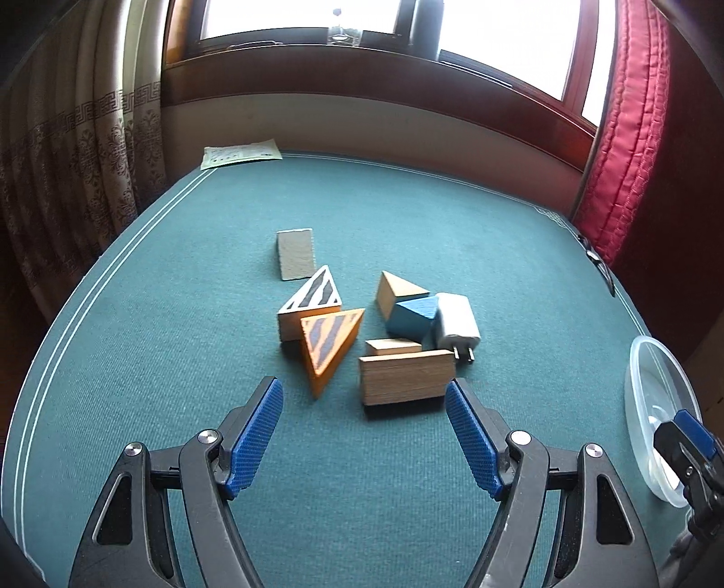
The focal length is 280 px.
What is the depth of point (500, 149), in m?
0.503
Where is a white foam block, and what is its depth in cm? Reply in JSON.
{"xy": [295, 245], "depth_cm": 23.2}
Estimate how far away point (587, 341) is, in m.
0.240
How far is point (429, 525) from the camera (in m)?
0.116
